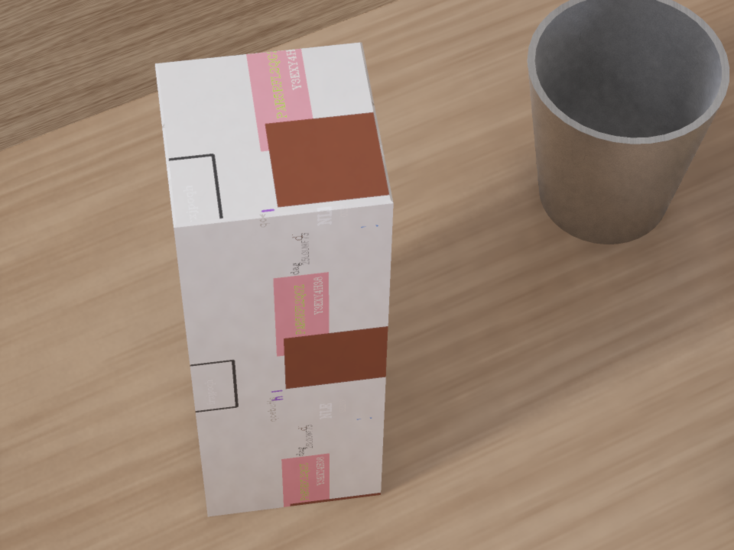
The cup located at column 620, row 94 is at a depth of 0.812 m.
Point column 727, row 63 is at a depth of 0.754 m.
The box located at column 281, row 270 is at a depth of 0.602 m.
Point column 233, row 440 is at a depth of 0.686 m.
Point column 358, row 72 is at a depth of 0.609 m.
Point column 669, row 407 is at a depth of 0.762 m.
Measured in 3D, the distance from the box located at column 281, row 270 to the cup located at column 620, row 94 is 0.259 m.
